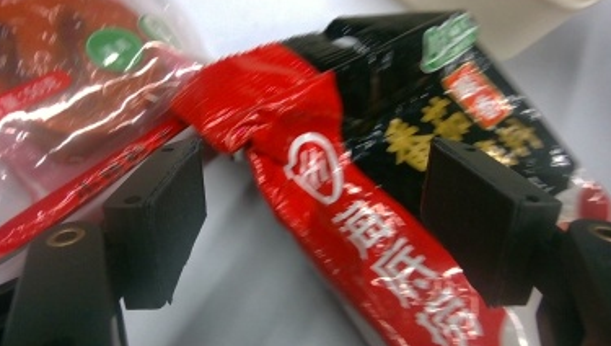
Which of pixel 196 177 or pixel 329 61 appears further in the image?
pixel 329 61

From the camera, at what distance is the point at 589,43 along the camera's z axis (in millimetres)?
281

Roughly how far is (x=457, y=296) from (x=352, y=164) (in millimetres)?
57

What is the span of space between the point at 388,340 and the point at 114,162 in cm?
10.1

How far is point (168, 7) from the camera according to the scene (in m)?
0.157

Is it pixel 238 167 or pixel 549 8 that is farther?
pixel 549 8

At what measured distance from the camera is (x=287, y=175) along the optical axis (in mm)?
119

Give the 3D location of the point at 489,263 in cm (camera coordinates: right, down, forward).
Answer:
(4.1, 2.0, 8.0)

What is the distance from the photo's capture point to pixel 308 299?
12.6 cm

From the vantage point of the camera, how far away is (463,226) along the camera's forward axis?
8.8 centimetres

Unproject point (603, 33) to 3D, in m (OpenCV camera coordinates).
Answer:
(0.242, -0.113, 0.296)

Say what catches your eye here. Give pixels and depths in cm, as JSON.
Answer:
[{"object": "small packet", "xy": [54, 87], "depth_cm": 10.3}]

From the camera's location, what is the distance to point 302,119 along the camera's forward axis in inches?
4.86

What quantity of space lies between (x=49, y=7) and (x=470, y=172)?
13.8cm

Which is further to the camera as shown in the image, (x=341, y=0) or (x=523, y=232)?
(x=341, y=0)

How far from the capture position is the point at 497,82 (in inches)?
6.98

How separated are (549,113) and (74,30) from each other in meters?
0.255

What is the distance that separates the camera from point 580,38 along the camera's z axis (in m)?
0.280
